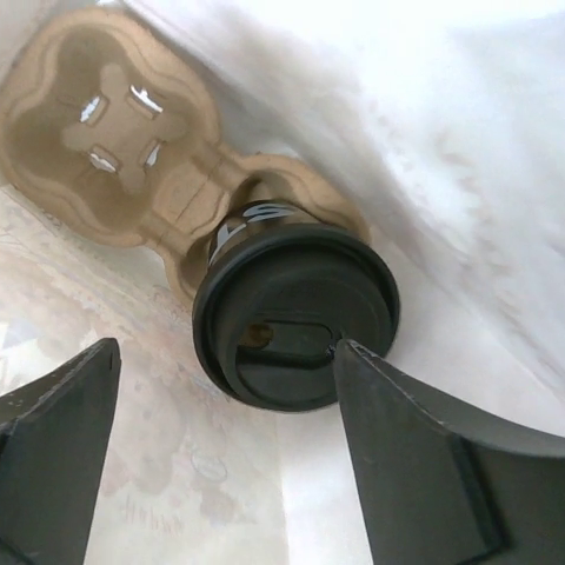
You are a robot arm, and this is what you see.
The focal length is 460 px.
Q: Which of the coffee cup and the moulded cup carrier is the camera farther from?
A: the moulded cup carrier
Q: Before the grasp: does the coffee cup fit within a 1 inch grip aperture? Yes or no?
A: no
